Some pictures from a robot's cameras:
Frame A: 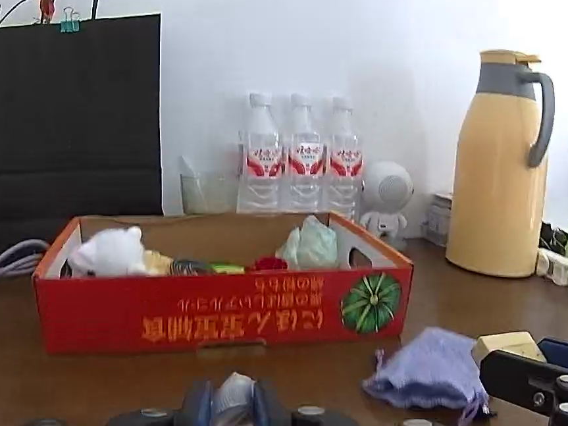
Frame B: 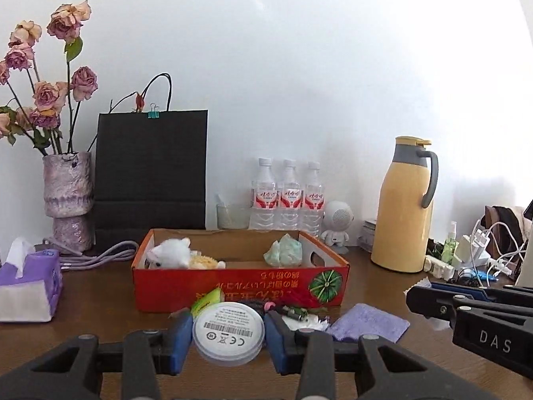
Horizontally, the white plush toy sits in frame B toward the left.
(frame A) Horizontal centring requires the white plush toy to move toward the right.
